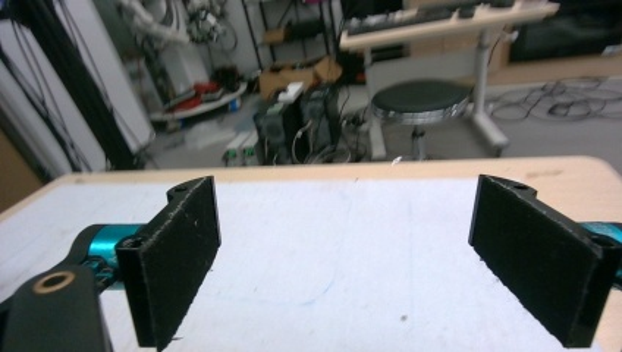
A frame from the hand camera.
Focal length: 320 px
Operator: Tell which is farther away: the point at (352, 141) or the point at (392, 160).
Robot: the point at (352, 141)
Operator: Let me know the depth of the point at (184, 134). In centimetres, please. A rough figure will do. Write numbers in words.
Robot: two hundred seventy-one centimetres
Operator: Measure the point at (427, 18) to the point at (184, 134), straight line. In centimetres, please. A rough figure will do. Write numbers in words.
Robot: two hundred eleven centimetres
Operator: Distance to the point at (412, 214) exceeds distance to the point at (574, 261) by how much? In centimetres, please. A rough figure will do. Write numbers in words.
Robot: twenty-nine centimetres
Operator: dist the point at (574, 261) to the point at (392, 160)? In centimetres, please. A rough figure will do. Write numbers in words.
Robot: one hundred sixty-five centimetres
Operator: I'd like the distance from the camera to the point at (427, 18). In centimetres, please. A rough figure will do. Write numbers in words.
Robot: one hundred thirty-four centimetres
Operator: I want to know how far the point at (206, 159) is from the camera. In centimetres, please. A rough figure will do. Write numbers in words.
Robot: two hundred twenty centimetres
